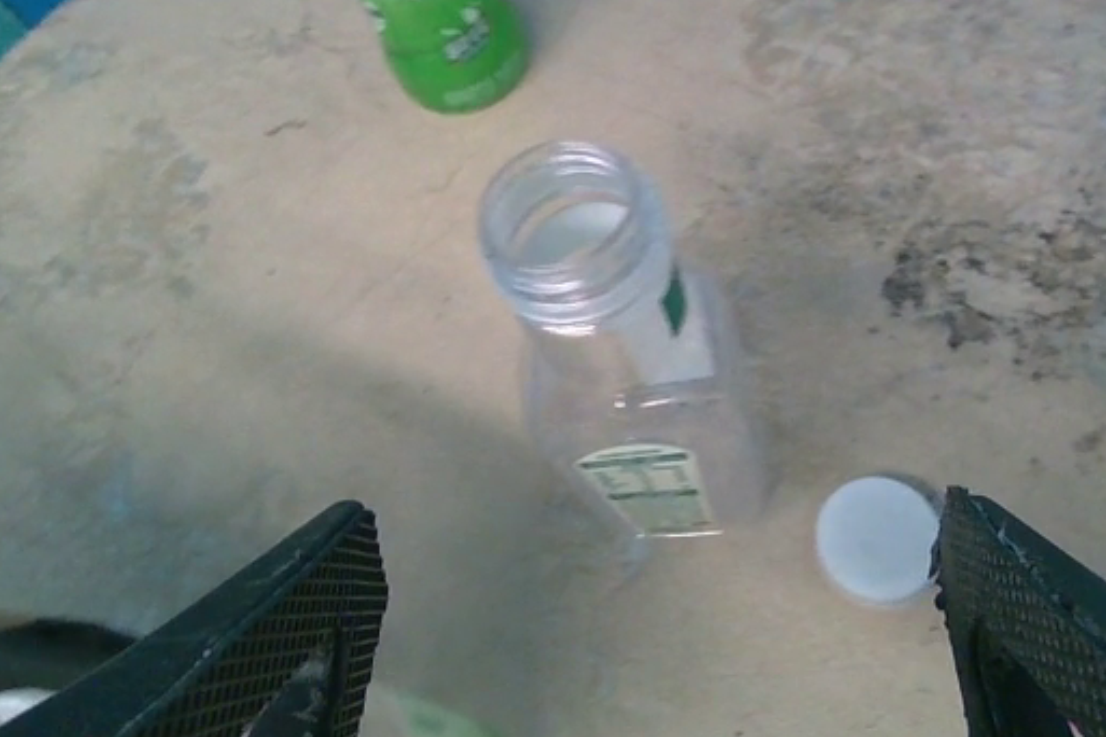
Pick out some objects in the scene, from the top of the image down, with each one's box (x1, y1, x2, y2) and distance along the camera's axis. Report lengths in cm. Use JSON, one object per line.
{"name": "clear glass bottle", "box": [481, 142, 768, 537], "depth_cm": 20.3}
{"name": "white bottle cap", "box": [815, 476, 940, 608], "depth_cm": 27.1}

